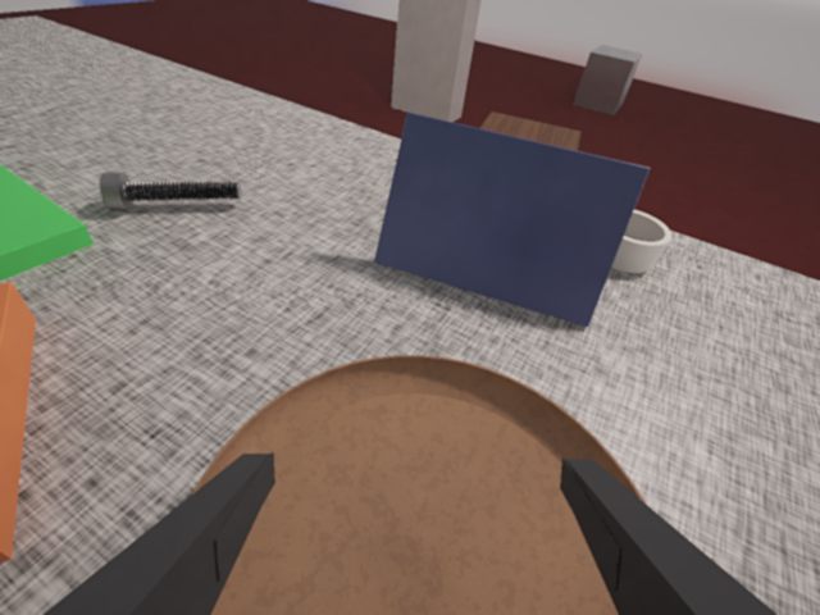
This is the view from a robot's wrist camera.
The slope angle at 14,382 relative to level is 90 deg.
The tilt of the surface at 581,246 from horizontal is 64 deg.
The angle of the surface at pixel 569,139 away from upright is 90 deg.
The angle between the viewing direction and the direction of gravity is 48 deg.
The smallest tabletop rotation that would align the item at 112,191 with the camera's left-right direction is 12 deg.
